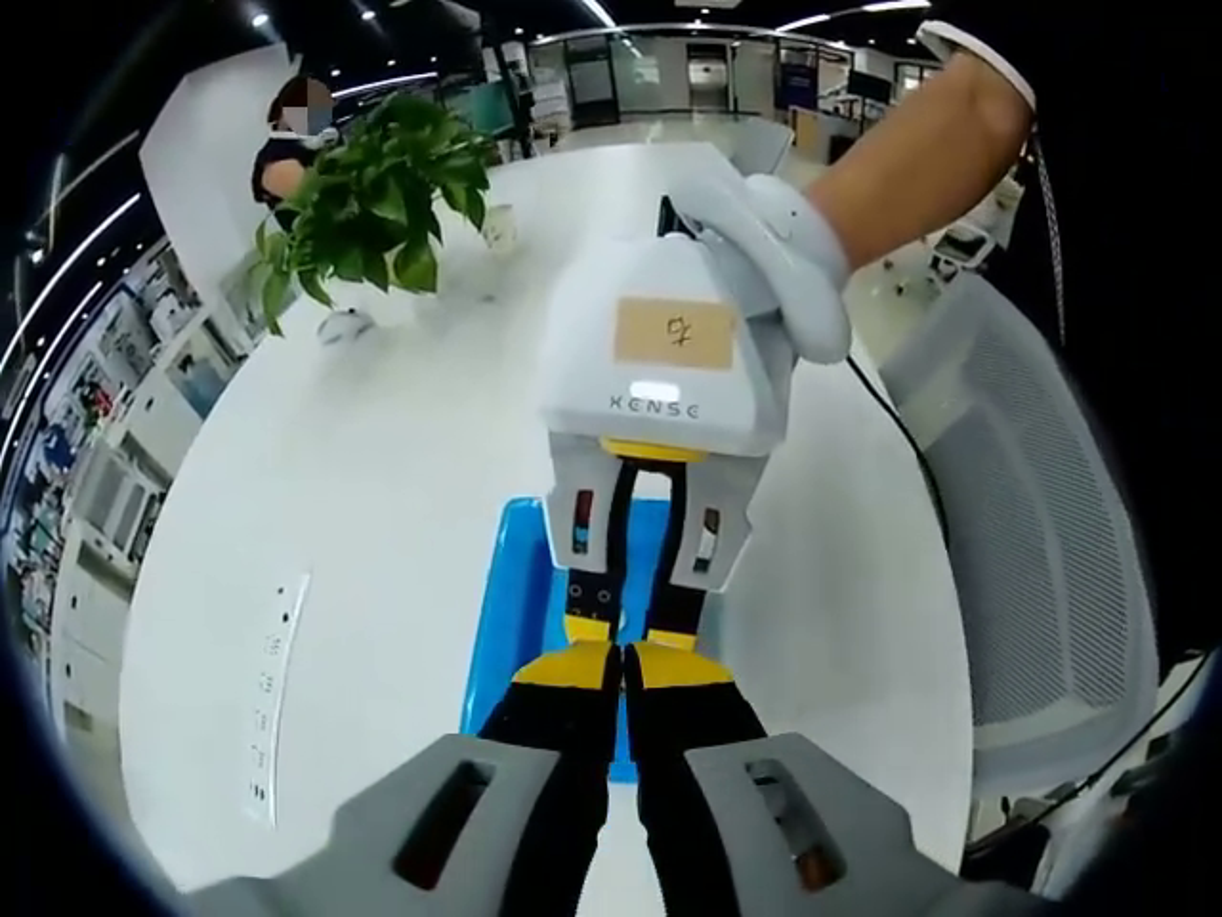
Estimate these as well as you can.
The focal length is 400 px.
How do the potted plant near (367, 228) and the tan square label near (663, 333) compare, which is closer to the camera? Return JSON.
=> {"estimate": "tan square label"}
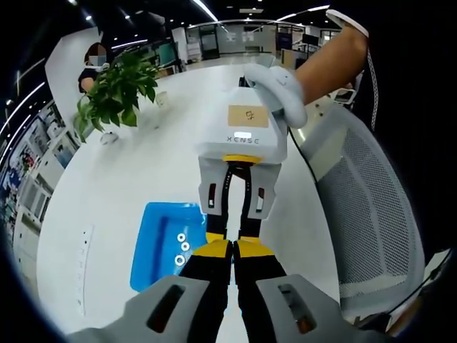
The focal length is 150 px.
How do the tan square label near (241, 116) and the potted plant near (131, 76) compare, which is closer to the camera? Return JSON.
=> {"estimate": "tan square label"}
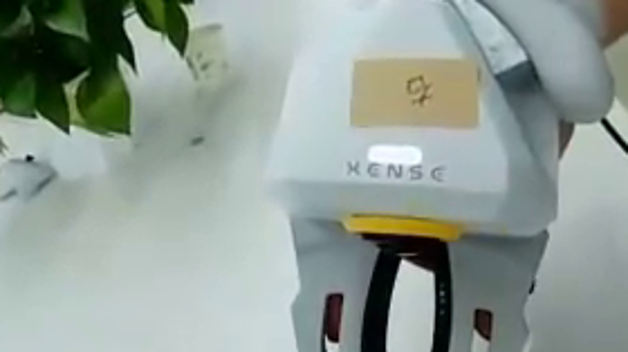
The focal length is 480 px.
How do the potted plant near (50, 50) and the tan square label near (395, 90) compare, which is closer to the camera? Return JSON.
=> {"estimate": "tan square label"}
